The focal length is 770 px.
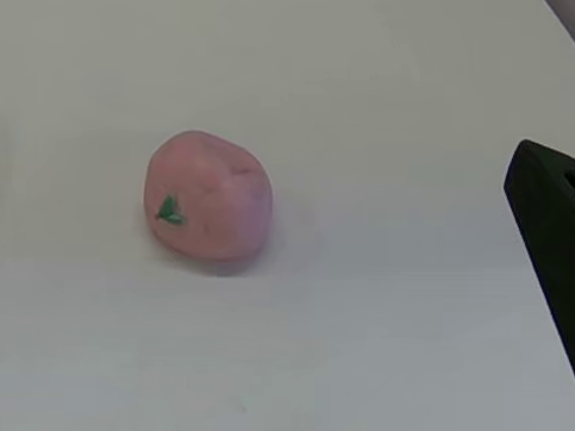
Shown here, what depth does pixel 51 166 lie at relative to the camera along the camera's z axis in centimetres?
37.5

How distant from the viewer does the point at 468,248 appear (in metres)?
0.367

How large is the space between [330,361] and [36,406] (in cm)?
11.5

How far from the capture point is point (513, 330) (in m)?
0.334

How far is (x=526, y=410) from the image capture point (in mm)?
306

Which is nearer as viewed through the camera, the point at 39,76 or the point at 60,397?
the point at 60,397

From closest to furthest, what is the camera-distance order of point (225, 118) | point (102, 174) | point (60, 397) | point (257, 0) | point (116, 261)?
point (60, 397) → point (116, 261) → point (102, 174) → point (225, 118) → point (257, 0)

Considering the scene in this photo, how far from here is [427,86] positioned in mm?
467

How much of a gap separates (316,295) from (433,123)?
15.0cm

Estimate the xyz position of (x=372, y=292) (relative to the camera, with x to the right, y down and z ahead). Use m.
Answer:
(0.034, 0.033, 0.340)

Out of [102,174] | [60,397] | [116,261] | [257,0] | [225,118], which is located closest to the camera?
[60,397]

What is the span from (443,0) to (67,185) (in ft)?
1.013

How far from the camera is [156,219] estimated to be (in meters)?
0.326

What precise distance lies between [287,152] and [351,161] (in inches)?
1.29

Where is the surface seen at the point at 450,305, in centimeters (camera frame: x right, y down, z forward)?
(6.6, 3.7, 34.0)

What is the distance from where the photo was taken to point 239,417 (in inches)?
11.19

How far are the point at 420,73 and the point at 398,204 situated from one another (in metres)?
0.123

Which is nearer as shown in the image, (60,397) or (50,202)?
(60,397)

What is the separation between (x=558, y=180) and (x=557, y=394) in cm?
21.8

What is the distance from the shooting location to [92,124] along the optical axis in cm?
40.4

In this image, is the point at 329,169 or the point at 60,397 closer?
the point at 60,397

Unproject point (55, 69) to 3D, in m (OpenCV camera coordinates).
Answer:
(-0.138, -0.087, 0.440)

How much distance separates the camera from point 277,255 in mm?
349
